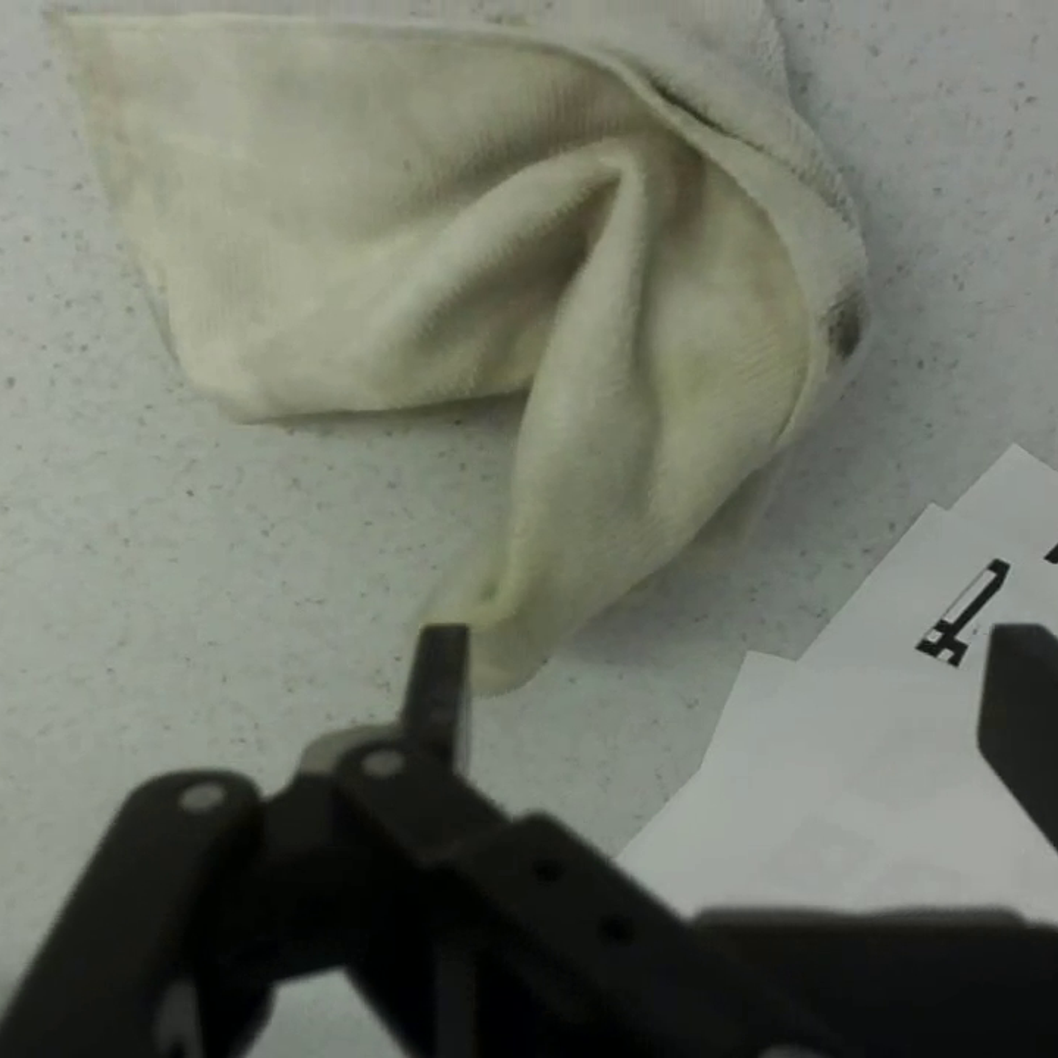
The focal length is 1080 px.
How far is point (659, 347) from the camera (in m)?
0.24
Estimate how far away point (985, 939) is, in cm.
9.4
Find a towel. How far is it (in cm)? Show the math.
Location: (457, 207)
Endpoints: (197, 387), (816, 139)
Size in the image = sqrt((816 - 197)**2 + (387 - 139)**2) = 667 px
Real size ~ 17.0 cm
Distance from the camera = focal length * real size / size in the image = 1080 * 17.0 / 667 = 27.5 cm
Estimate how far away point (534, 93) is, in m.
0.26
